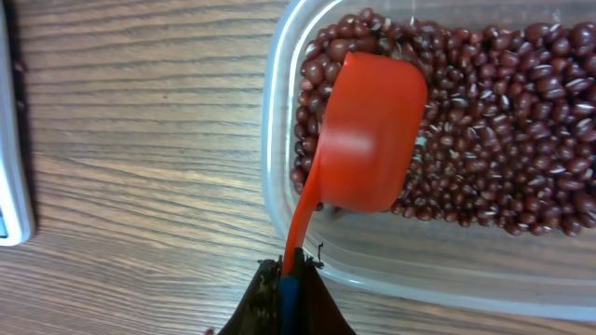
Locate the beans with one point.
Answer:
(504, 140)

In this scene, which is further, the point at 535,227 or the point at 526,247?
the point at 526,247

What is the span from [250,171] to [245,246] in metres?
0.05

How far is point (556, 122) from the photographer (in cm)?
12.7

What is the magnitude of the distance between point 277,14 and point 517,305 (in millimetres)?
217

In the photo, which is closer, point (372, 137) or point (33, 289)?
point (372, 137)

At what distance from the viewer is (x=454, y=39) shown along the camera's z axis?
0.428 feet

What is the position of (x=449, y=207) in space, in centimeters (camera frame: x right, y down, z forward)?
(7.5, 2.1, 14.7)

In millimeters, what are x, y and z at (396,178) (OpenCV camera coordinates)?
(37, 4, 112)

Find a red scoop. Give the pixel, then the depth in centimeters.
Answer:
(373, 140), 10.4 centimeters

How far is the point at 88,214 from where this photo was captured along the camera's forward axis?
0.21 m

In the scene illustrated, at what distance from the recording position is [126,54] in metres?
0.18

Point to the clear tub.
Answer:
(278, 186)

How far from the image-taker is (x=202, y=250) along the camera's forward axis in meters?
0.20

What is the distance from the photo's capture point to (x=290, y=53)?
15.9 centimetres

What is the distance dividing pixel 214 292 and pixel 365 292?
0.10 meters

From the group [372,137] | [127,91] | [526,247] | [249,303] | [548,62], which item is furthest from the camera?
[127,91]

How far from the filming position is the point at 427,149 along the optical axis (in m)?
0.14

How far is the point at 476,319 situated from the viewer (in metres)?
0.18

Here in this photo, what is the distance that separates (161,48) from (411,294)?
0.21 m
